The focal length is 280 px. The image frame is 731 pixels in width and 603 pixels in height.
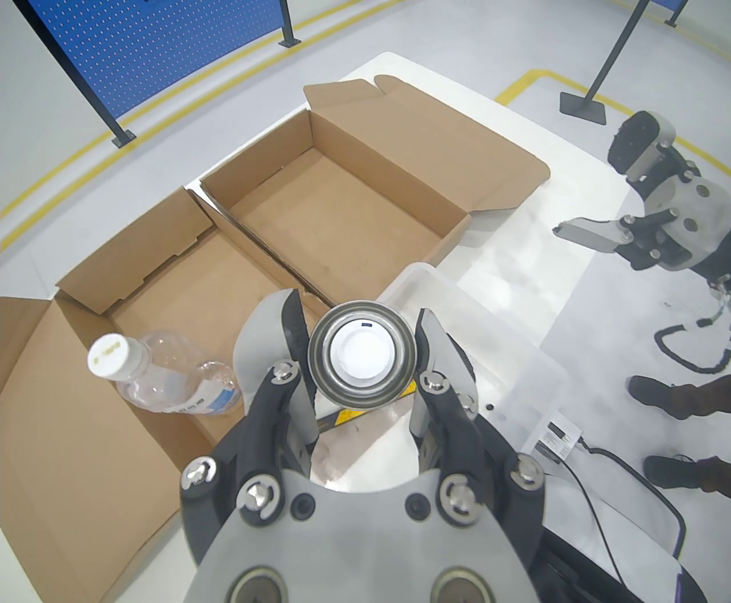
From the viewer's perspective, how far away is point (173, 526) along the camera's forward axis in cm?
29.3

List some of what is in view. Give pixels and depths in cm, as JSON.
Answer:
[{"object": "metal can", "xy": [362, 365], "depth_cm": 11.2}]

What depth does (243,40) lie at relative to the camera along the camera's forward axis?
1831mm

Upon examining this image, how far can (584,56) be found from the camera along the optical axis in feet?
6.074

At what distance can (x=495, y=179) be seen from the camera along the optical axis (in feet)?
1.414

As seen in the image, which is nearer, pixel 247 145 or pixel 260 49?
pixel 247 145

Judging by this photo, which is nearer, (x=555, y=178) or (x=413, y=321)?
(x=413, y=321)

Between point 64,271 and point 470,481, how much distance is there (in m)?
2.079

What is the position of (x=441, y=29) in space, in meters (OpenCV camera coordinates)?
(0.649, -2.236, 2.015)

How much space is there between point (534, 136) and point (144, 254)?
2.299ft

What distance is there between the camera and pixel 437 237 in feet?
1.380

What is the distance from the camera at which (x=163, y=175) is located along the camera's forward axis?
1.578 m

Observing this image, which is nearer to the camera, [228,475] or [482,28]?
[228,475]

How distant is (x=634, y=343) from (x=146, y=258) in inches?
63.63

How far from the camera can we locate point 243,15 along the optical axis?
1.718 meters

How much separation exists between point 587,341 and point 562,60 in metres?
2.174

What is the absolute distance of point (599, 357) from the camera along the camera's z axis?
1054mm

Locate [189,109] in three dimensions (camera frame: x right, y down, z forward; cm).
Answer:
(-115.9, -139.0, 177.7)
